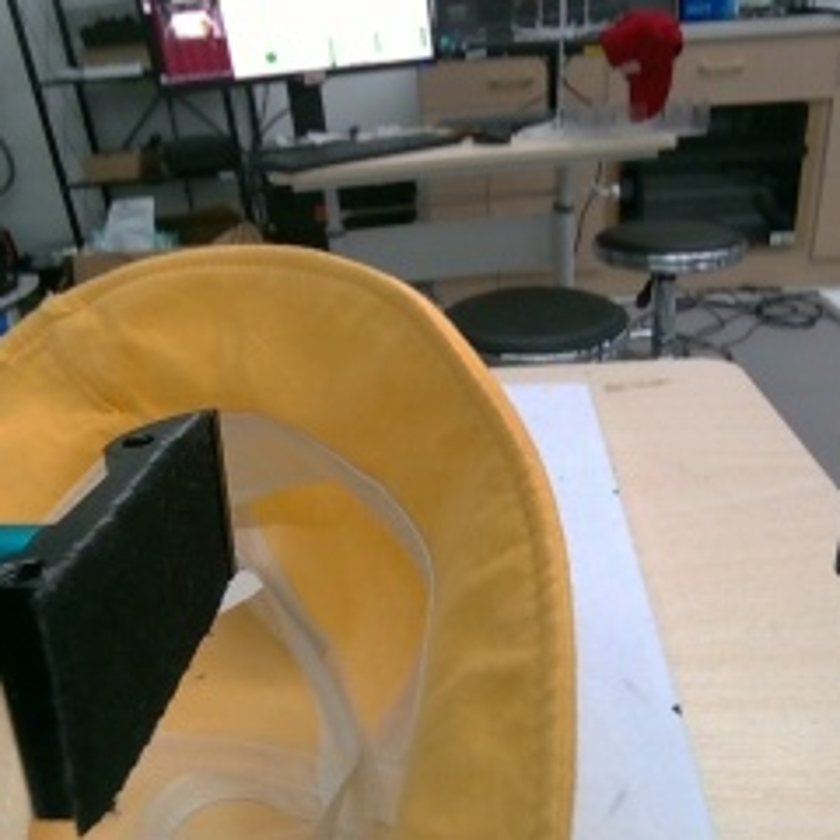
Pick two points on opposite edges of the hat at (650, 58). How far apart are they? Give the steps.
Actual size ≈ 12.3 cm
Opposite edges: (621, 72), (681, 45)
Size in pixels = sqrt((681 - 621)^2 + (72 - 45)^2) = 66 px
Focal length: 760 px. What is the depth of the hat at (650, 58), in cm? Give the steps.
Distance from the camera = focal length * actual size / size in pixels = 760 * 12.3 / 66 = 141.6 cm
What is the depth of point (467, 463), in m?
0.135
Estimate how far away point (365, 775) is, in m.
0.207
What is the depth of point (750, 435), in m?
0.429
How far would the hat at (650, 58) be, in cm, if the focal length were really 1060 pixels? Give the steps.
Distance from the camera = focal length * actual size / size in pixels = 1060 * 12.3 / 66 = 197.5 cm
